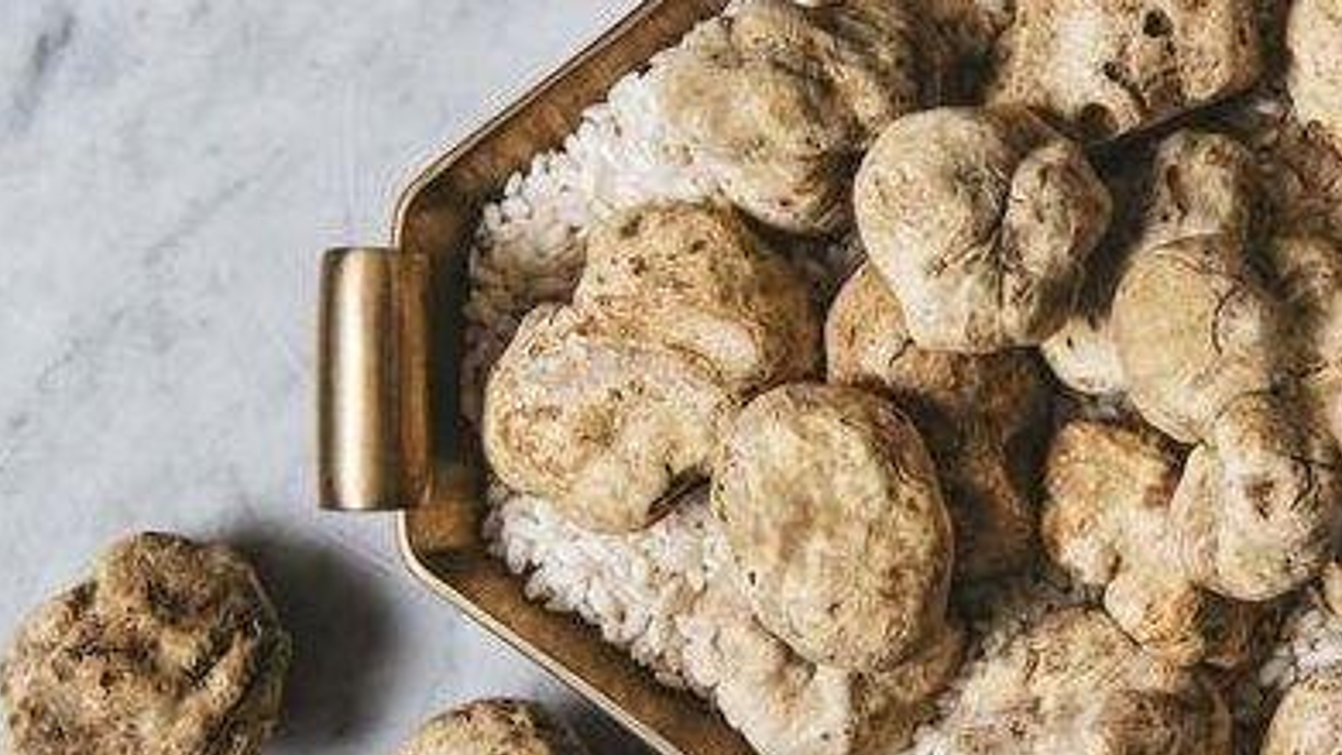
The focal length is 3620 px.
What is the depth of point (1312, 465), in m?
0.724
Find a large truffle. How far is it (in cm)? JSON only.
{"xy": [1230, 416], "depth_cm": 72.9}
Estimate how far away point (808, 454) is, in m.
0.759
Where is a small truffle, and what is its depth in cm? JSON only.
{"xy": [646, 365], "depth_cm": 78.6}
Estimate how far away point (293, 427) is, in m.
0.872
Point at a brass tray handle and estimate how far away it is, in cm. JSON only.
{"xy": [372, 379], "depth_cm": 78.7}
